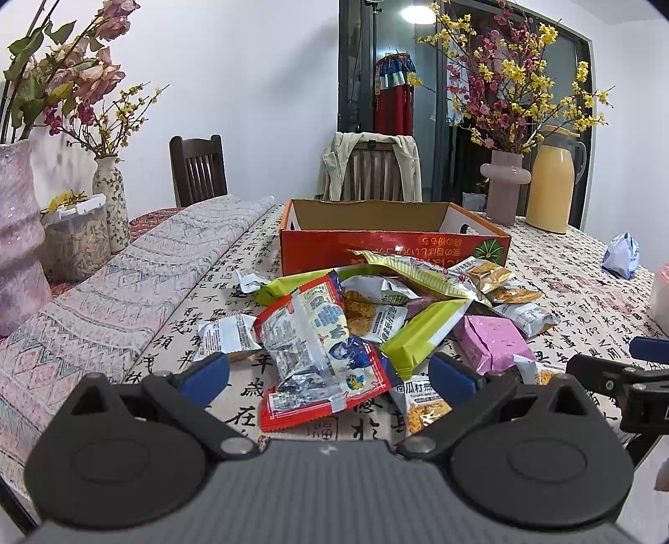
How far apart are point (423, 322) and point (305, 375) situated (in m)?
0.113

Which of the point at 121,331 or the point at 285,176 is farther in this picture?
the point at 285,176

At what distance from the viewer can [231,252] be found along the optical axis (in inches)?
19.93

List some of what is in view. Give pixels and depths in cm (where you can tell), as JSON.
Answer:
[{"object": "red snack bag", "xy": [322, 347], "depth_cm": 22.1}, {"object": "box", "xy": [393, 247]}]

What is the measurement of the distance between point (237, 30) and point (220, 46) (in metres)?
0.320

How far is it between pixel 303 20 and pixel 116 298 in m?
2.166

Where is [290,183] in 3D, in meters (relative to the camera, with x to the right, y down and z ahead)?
(-0.266, -0.627, 2.026)

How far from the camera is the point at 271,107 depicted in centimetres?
178.1

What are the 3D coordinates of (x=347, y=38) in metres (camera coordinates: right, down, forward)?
(0.125, -1.684, 1.730)

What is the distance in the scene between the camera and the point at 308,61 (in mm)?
1729

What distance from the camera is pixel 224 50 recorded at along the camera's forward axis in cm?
118.5

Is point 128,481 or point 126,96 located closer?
point 128,481

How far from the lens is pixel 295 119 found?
6.131 feet

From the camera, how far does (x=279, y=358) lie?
22.9 cm

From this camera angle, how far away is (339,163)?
1.493 meters

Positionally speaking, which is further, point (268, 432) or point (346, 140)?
point (346, 140)

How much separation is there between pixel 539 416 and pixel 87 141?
0.714 meters

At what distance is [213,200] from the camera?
783 mm
